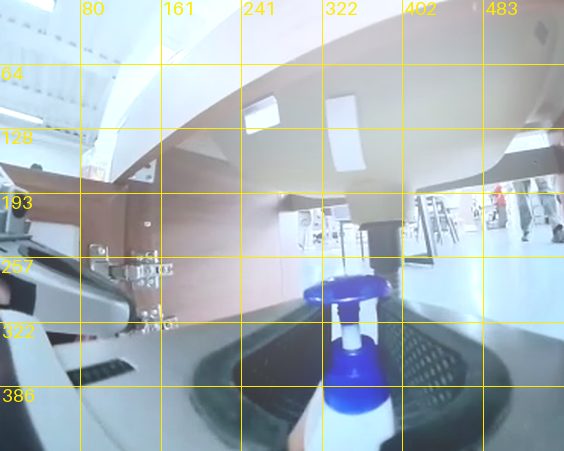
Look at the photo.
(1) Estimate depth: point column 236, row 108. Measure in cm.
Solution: It's 11.7 centimeters away.
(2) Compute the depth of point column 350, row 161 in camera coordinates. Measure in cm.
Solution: Close to 17.5 centimeters.
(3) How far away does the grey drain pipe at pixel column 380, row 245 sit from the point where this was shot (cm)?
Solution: Roughly 22.5 centimeters.
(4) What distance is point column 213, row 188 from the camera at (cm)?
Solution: It's 40.7 centimeters away.
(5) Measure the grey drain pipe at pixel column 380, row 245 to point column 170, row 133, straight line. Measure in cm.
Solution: They're about 21.1 centimeters apart.
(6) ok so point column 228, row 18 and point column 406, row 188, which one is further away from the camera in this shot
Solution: That would be point column 406, row 188.
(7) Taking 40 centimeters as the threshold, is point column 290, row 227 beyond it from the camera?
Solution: yes
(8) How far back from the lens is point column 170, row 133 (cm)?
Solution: I'd say 14.8 centimeters.
